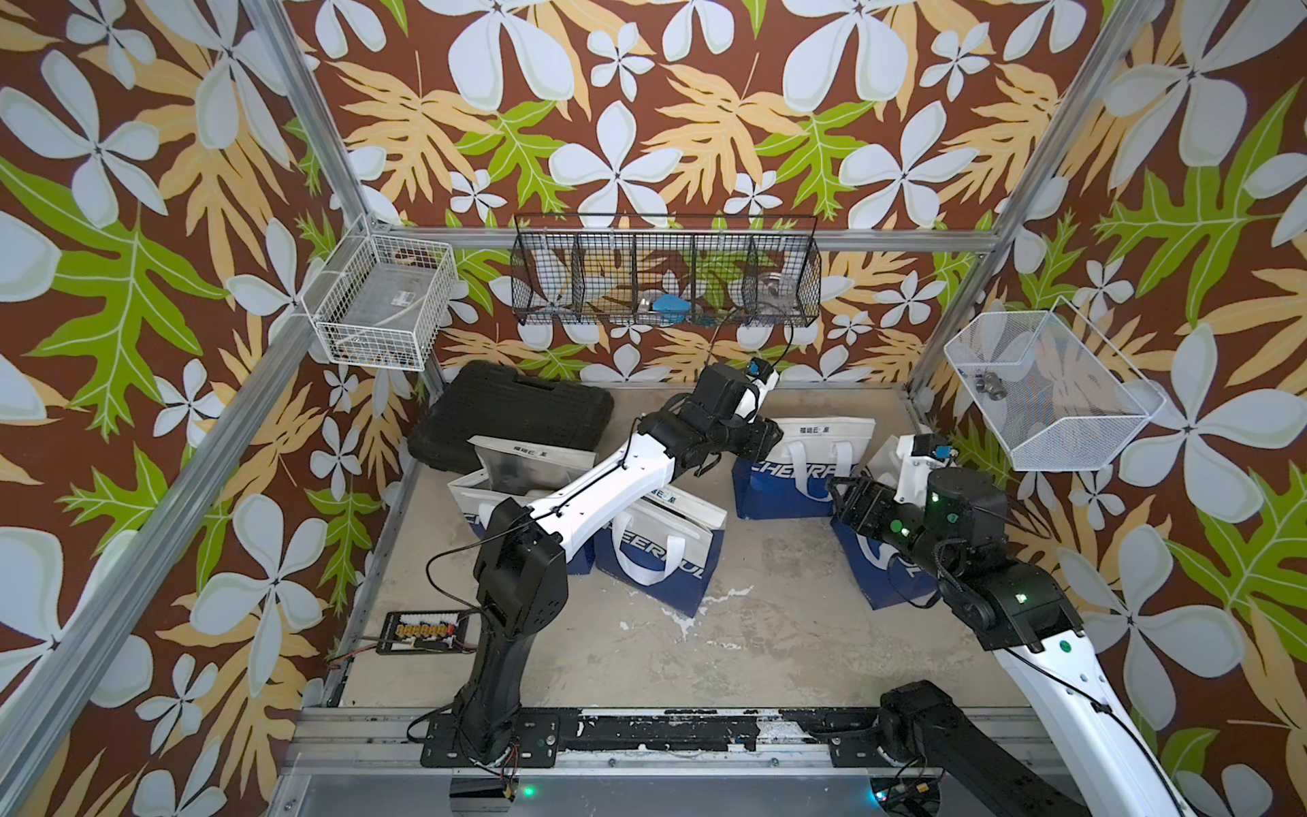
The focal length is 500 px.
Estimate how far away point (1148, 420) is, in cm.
66.5
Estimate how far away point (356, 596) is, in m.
0.941
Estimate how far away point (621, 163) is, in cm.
86.2
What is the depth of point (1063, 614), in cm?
45.5
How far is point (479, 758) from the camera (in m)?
0.677
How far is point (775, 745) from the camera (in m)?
0.763
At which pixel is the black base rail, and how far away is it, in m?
(796, 737), 0.773 m
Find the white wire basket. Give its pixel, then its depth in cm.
(380, 300), 86.4 cm
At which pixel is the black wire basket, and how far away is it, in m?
(592, 270), 0.997 m
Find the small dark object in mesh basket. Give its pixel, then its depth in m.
(990, 382), 0.864 m
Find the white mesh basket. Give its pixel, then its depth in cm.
(1052, 394), 83.5 cm
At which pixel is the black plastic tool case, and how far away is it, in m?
(483, 401), 1.122 m
